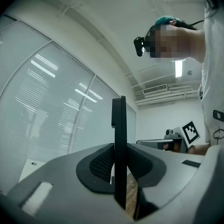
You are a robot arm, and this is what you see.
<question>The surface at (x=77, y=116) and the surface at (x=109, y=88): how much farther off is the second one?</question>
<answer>2.2 feet</answer>
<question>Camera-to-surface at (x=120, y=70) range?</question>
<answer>6.8 feet</answer>
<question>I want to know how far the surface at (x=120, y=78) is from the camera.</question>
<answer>6.6 feet</answer>
